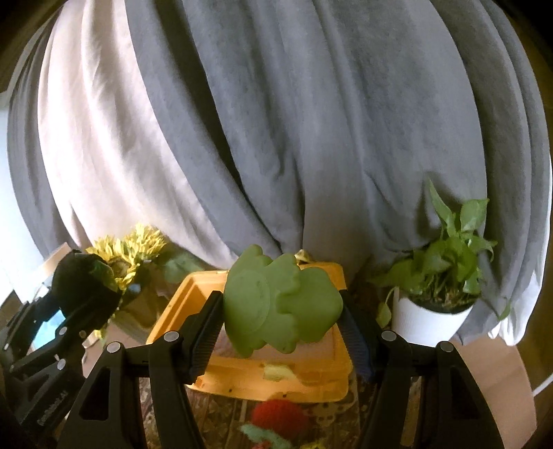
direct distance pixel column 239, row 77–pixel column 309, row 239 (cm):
27.4
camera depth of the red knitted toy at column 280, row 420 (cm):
20.6
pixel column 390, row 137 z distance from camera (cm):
26.3
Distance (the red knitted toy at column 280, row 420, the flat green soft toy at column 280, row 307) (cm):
24.3
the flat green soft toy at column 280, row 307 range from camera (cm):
9.0
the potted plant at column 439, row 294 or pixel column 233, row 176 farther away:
pixel column 233, row 176
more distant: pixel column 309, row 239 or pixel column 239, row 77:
pixel column 309, row 239
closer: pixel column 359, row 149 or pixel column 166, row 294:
pixel column 359, row 149
